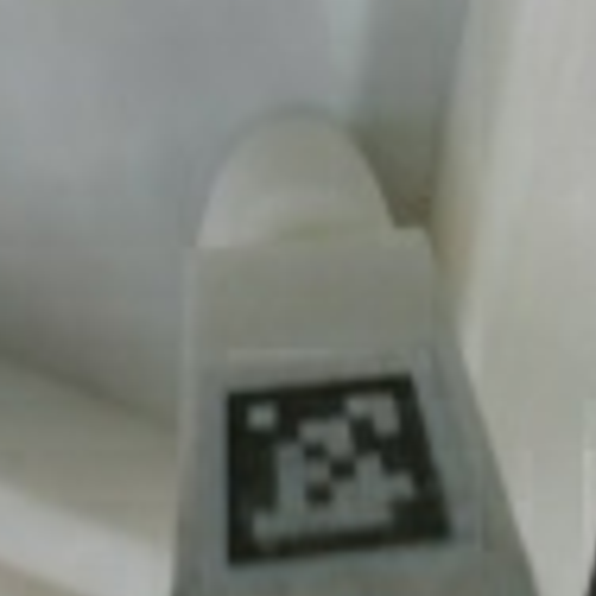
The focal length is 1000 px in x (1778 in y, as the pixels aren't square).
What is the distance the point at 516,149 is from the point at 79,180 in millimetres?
68

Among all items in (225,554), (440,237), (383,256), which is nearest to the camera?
(225,554)

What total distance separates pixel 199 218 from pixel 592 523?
65 millimetres

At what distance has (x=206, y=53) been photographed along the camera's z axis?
0.155 meters

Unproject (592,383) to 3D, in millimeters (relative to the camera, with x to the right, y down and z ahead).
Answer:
(41, 7, 140)

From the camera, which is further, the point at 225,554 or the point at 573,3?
the point at 573,3

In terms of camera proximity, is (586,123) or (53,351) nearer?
(586,123)

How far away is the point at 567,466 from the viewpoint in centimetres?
14.2

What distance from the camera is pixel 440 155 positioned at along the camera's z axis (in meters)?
0.158

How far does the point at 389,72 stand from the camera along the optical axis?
157mm

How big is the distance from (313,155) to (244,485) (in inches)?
2.38

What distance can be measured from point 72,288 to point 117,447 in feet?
0.054

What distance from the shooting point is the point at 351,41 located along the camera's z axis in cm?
15.5

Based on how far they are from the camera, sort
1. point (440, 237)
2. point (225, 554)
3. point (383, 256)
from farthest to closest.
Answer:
1. point (440, 237)
2. point (383, 256)
3. point (225, 554)

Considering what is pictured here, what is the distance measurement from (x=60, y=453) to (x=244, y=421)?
5.9 cm

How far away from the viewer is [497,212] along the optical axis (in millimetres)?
134

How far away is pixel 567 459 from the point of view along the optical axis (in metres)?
0.142

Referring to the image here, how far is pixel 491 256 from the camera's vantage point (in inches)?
5.32

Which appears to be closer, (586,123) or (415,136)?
(586,123)

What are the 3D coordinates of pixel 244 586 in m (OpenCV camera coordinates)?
(-0.004, 0.013, 0.082)

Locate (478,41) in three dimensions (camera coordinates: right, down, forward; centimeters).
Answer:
(2.7, -2.1, 14.6)

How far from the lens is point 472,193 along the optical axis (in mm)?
139
